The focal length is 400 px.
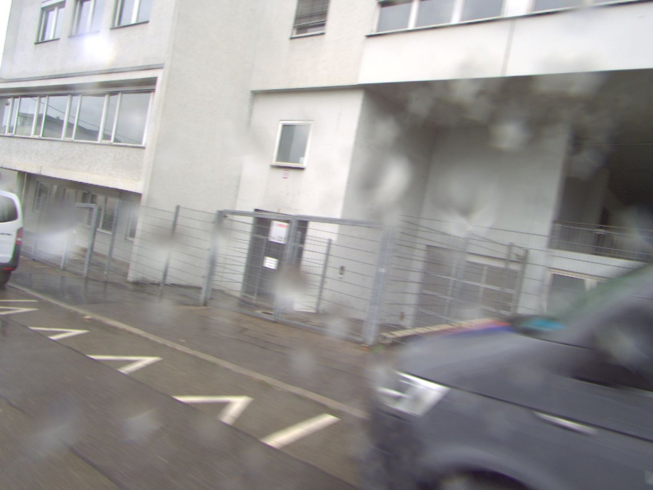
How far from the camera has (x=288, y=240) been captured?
26.2 feet

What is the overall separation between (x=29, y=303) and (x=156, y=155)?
644 cm

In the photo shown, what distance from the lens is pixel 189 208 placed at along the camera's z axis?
13636mm

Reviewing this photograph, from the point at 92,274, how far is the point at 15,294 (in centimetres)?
366

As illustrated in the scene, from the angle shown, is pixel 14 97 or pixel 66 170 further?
pixel 14 97

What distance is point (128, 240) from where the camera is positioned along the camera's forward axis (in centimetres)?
1730

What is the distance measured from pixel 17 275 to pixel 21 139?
14.5 m

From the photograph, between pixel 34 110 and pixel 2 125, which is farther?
pixel 2 125

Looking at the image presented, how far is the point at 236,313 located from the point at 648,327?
7938 millimetres

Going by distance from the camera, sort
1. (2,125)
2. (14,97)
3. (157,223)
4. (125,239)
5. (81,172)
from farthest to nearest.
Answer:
(2,125)
(14,97)
(125,239)
(81,172)
(157,223)

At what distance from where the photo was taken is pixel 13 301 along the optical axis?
7487mm

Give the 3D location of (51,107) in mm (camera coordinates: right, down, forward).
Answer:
(-13308, -6385, 20609)

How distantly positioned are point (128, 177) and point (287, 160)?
218 inches

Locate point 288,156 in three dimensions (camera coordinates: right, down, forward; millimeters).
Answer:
(-1216, -2795, 13372)

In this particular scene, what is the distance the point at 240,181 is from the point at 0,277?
7.58 meters

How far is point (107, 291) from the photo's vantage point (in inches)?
447

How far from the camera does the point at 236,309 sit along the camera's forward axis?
8587 mm

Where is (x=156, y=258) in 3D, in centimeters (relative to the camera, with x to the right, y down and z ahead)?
(-538, 42, 1319)

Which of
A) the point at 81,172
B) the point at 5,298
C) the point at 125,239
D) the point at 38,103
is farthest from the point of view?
the point at 38,103

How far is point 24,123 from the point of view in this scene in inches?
884

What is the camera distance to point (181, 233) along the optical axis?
13.6m

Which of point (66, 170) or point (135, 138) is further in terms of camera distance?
point (135, 138)

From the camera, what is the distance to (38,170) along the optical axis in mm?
17245
